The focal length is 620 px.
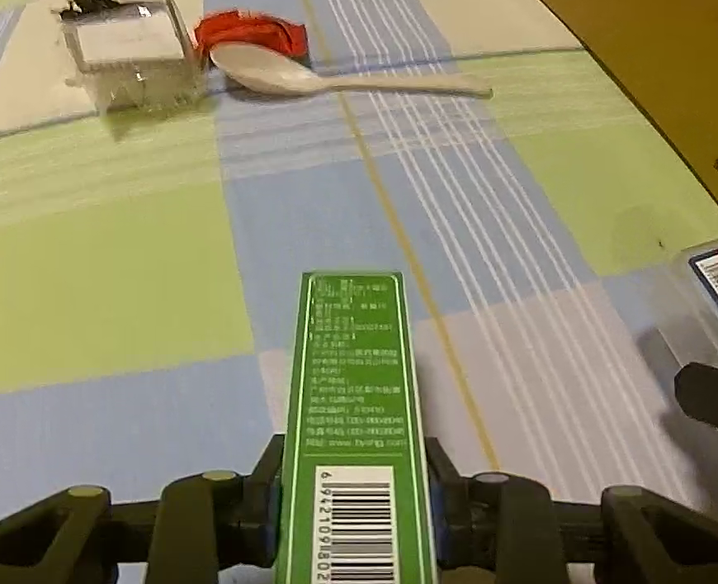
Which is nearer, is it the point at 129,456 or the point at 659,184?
the point at 129,456

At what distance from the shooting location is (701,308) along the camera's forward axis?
0.597 feet

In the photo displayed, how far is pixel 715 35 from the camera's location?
25.0cm

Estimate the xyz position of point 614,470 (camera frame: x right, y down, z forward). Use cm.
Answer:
(9.2, 6.4, 20.3)

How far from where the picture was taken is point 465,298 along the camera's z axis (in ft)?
0.809

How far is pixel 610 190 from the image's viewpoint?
0.289m

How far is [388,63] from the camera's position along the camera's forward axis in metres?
0.345

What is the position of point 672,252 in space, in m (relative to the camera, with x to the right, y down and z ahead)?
(0.149, -0.019, 0.266)

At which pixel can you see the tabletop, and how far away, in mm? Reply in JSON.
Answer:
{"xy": [76, 286], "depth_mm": 245}

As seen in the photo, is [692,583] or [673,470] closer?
[692,583]

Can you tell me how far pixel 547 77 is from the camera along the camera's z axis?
0.347 m

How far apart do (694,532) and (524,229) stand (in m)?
0.205

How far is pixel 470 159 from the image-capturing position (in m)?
0.299

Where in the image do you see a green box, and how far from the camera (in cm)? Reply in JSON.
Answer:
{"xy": [358, 434], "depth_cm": 12.3}

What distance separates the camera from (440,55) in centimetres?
35.3

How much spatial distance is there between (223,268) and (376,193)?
0.259 ft

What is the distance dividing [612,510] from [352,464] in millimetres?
51

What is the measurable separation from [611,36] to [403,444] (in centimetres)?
32.2

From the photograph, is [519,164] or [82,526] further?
[519,164]
